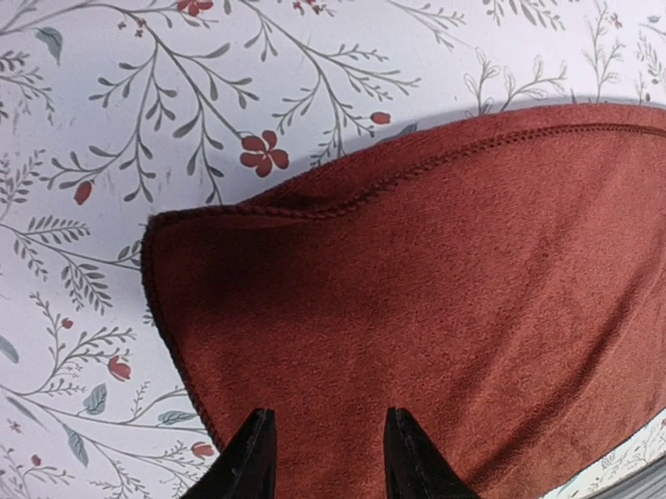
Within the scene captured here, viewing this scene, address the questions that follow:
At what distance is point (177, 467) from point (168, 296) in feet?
0.313

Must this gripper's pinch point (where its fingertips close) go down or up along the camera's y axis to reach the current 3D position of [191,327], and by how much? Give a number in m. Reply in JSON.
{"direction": "up", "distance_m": 0.018}

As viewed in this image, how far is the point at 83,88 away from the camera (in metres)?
0.117

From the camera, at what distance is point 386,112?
13.7 cm

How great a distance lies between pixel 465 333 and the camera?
0.505 ft

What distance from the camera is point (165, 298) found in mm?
131

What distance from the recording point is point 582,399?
0.178 metres

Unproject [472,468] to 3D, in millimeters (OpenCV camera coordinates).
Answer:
(85, 132, 170)

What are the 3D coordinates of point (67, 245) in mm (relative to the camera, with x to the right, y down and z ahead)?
(-114, 0, 125)

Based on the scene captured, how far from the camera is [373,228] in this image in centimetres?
14.0

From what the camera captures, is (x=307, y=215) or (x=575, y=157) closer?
(x=307, y=215)

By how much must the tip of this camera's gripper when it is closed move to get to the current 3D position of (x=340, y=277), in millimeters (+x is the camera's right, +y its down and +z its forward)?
(4, -39, 48)

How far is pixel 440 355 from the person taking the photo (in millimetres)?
154

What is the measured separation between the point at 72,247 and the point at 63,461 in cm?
13.0

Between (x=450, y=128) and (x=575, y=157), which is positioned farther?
(x=575, y=157)

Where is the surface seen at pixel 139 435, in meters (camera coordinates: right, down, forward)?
(-0.094, 0.094, 0.141)

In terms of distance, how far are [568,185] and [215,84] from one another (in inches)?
6.88

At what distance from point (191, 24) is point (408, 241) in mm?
129

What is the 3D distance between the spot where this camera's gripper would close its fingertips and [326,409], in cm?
6.0

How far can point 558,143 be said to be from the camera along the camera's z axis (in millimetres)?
150

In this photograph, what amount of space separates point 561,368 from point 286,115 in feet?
0.647

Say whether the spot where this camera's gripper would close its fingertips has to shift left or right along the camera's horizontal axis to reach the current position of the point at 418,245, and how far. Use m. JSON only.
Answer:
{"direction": "right", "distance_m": 0.037}

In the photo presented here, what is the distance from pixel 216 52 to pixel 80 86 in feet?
0.207

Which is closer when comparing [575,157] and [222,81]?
[222,81]

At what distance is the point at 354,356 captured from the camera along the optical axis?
147 millimetres
